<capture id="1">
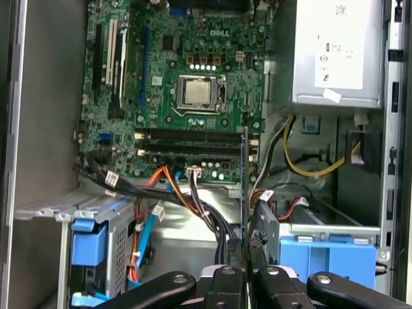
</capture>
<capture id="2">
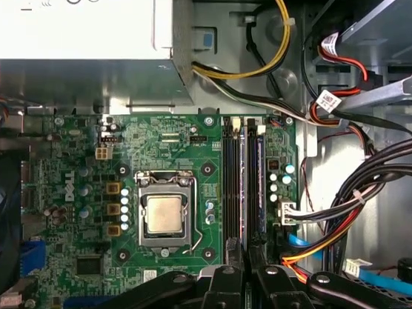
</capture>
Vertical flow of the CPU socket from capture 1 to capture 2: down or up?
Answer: Down.
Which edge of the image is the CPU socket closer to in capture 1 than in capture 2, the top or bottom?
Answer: Top.
